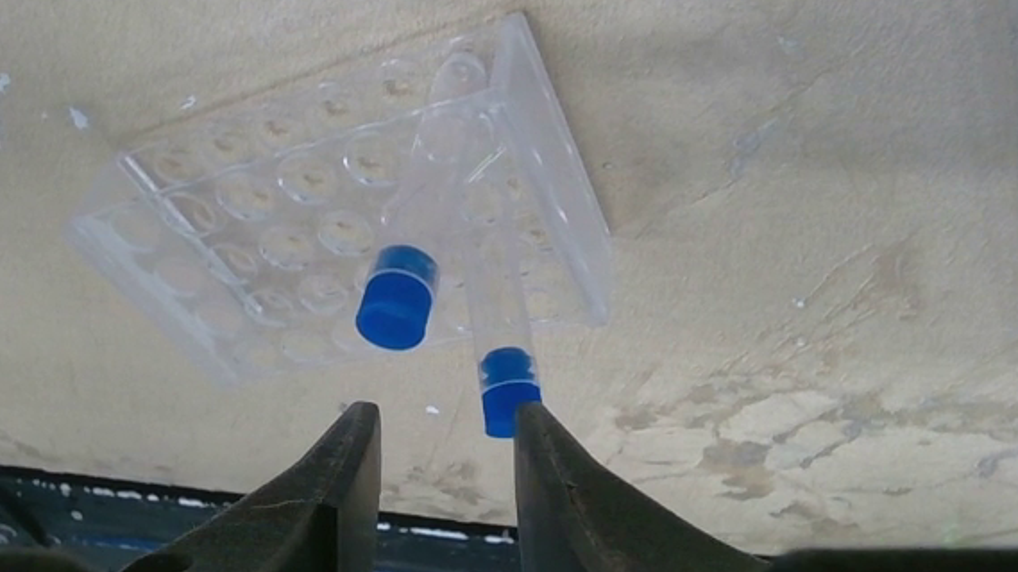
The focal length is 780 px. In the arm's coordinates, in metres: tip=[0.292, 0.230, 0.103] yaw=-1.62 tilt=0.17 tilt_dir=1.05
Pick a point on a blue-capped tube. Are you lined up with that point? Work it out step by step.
Blue-capped tube: at (403, 299)
Spot straight below the gripper: (495, 169)
Error right in the picture ≈ -0.008 m
Error up in the picture ≈ 0.026 m, ignoring height (the point only appears below the landing spot because of the viewpoint)
Picture right, in the arm's axes = (cos(yaw), sin(yaw)) = (cos(-1.62), sin(-1.62)) = (-0.049, -0.999)
Picture up, in the arm's axes = (-sin(yaw), cos(yaw)) = (0.999, -0.049)
Move = error right * picture right + error up * picture up = -0.008 * (-0.049, -0.999) + 0.026 * (0.999, -0.049) = (0.026, 0.007) m
Target = tip + move = (0.292, 0.230) + (0.026, 0.007) = (0.318, 0.237) m
Distance to move = sqrt(0.026^2 + 0.007^2) = 0.027 m
Lined up (within 0.02 m)? 0.027 >= 0.02, so no
